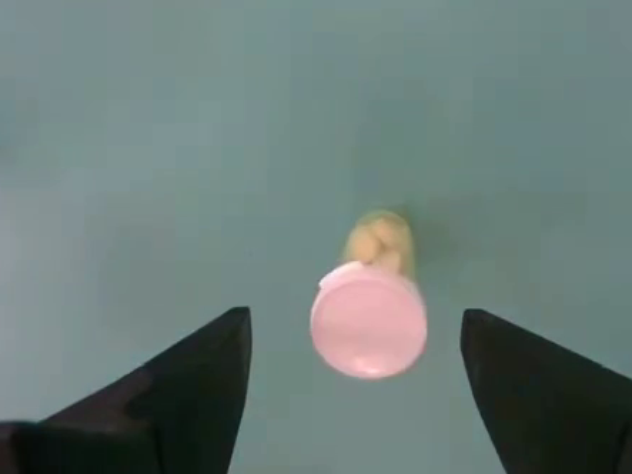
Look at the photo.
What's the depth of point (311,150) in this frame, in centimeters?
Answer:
16.4 centimeters
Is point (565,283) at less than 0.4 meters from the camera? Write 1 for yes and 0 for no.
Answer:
1
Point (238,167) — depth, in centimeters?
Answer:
17.1 centimeters
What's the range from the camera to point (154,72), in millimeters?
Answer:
165 millimeters
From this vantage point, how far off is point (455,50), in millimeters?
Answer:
145 millimeters
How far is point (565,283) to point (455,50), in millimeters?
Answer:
90 millimeters
